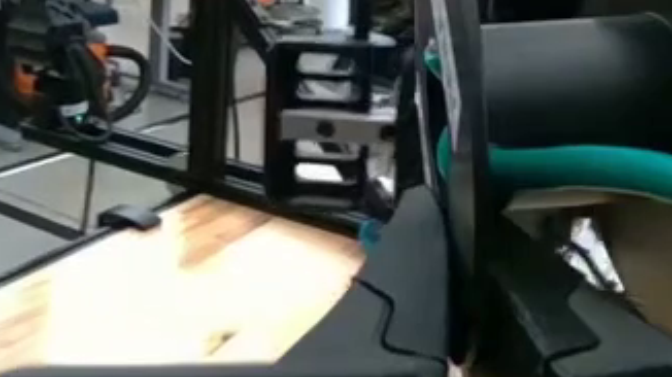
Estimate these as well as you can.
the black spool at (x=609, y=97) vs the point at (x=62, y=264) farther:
The point at (x=62, y=264)
